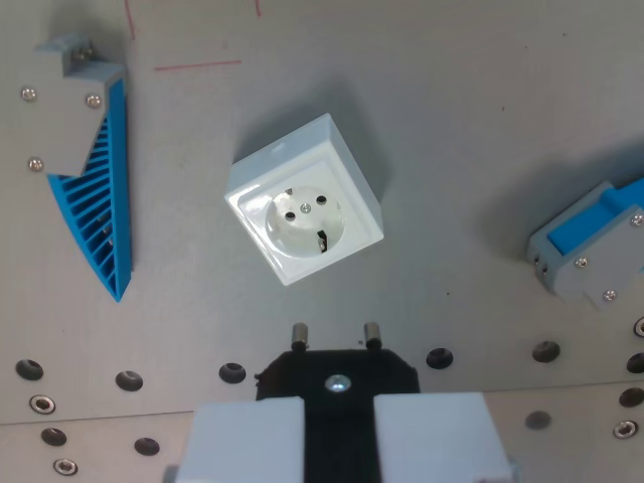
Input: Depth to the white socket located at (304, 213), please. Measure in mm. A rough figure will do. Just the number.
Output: 323
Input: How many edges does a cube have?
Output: 12 edges
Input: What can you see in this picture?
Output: A white power socket sits on a grey surface between two blue and grey gripper-like parts, with your own gripper at the bottom edge.
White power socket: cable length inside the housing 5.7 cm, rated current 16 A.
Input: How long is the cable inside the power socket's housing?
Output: 5.7 cm
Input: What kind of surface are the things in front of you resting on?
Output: A flat grey surface with holes along one side
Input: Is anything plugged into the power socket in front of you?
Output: No, it's empty
